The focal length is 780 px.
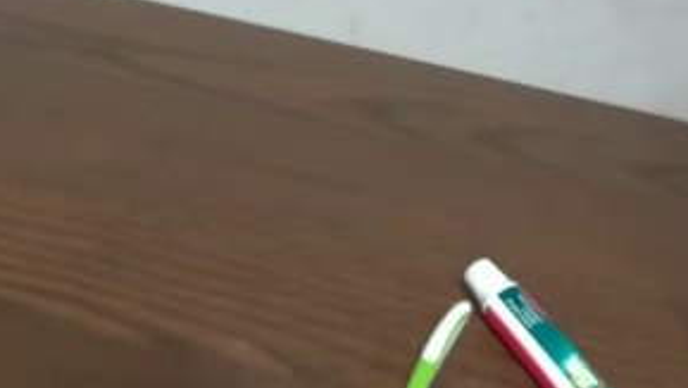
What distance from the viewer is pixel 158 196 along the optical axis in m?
0.410

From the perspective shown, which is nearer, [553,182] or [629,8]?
[553,182]

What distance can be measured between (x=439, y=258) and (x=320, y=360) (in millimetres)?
102

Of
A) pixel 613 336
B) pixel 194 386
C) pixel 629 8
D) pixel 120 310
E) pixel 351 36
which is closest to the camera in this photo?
pixel 194 386

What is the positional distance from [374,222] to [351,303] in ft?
0.225

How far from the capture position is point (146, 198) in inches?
16.07

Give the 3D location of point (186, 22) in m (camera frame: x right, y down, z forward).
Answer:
(-0.121, -0.133, 0.599)

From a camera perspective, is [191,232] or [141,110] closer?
[191,232]

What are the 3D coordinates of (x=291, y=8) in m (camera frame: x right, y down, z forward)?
(-0.041, -0.148, 0.614)

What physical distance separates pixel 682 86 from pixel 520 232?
25.3 centimetres

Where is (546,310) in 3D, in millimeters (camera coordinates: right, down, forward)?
(102, 58, 385)

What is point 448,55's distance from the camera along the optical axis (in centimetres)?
61.4

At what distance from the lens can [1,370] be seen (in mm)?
302

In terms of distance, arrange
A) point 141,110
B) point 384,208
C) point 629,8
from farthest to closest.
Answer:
point 629,8 > point 141,110 > point 384,208

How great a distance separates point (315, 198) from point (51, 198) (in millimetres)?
137

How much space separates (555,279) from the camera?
0.408 meters

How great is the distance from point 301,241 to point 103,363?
12.1cm

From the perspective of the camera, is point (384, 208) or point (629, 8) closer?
point (384, 208)

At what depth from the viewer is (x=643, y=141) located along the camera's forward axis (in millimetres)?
565

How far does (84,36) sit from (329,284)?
0.292 m

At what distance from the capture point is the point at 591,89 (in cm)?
61.0

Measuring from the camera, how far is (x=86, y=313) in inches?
13.16

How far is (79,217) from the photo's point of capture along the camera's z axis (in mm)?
386
